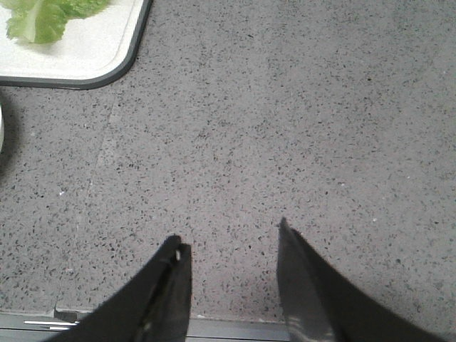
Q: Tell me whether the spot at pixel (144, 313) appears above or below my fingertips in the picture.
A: below
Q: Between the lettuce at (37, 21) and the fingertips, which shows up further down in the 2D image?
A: the fingertips
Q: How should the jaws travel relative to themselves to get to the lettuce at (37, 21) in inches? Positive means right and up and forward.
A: (-7.3, 3.1, 10.5)
